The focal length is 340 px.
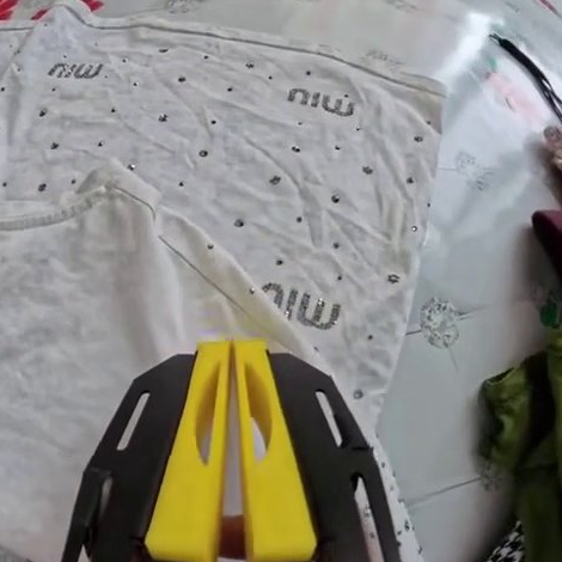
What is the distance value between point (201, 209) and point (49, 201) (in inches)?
4.83

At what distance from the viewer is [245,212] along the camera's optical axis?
253 millimetres

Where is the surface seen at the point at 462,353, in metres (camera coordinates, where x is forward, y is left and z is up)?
(0.259, -0.153, -0.053)

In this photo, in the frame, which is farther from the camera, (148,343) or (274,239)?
(274,239)

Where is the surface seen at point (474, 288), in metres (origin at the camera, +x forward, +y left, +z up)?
(0.278, -0.171, 0.000)

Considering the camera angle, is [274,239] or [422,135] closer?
[274,239]

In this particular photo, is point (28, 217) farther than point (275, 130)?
No

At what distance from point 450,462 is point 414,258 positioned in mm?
167

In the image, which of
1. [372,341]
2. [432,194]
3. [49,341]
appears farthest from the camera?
[432,194]

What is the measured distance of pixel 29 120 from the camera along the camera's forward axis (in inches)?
9.88

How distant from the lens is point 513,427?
0.225 m

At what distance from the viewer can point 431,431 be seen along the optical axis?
0.238 m

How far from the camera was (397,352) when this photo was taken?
0.247 metres

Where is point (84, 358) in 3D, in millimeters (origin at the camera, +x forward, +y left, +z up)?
(199, 134, -49)

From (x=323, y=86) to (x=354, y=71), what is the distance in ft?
0.162

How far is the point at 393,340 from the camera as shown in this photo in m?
0.249

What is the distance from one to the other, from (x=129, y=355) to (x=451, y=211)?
0.972 ft

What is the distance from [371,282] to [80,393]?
22.8 cm

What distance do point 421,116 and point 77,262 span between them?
0.346m

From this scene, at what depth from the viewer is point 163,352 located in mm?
210

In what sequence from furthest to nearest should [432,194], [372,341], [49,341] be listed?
[432,194] → [372,341] → [49,341]

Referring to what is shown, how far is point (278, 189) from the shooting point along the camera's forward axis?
26.3cm

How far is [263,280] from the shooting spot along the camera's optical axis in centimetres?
24.0
